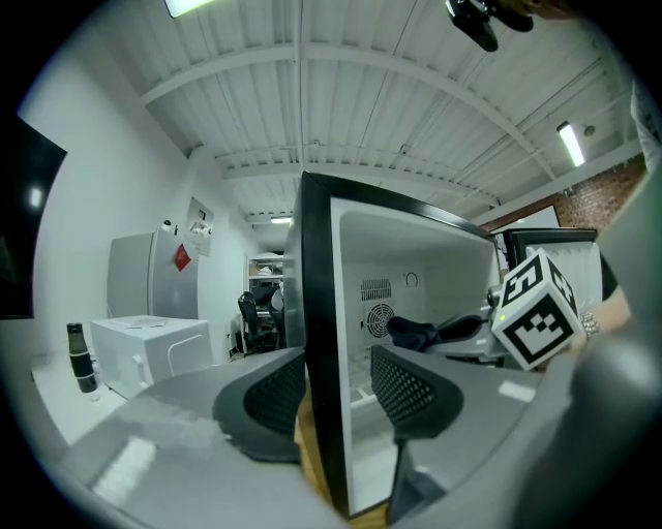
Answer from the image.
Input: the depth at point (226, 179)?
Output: It's about 188.1 cm away.
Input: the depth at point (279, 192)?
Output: It's about 270.8 cm away.
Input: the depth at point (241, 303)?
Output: It's about 224.1 cm away.
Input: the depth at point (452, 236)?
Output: It's about 18.9 cm away.
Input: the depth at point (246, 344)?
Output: It's about 240.4 cm away.
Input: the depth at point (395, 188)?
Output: It's about 266.5 cm away.
